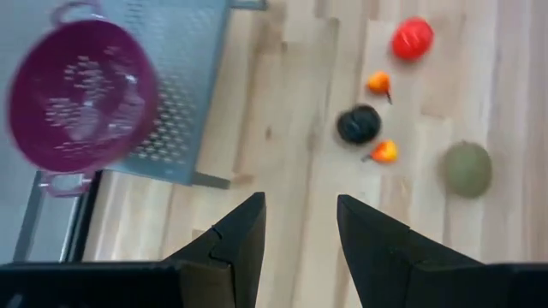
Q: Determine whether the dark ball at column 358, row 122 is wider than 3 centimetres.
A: yes
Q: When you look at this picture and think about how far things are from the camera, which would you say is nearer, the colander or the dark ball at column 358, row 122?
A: colander
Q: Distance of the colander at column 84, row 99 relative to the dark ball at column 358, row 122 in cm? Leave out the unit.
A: 31.7
